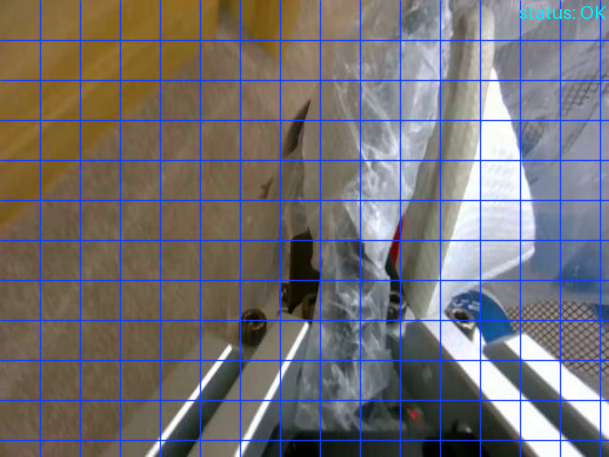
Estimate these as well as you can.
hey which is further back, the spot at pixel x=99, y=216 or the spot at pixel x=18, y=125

the spot at pixel x=99, y=216

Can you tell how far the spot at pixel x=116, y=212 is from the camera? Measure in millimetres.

around 467 millimetres

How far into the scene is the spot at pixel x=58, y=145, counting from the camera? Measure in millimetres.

around 417 millimetres

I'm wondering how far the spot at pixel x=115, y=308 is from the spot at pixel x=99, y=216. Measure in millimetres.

around 106 millimetres

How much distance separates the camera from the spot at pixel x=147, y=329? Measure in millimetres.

around 446 millimetres

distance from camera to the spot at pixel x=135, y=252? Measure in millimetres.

around 463 millimetres

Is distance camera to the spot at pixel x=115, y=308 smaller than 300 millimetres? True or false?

false

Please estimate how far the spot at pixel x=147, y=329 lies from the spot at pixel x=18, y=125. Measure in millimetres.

around 246 millimetres

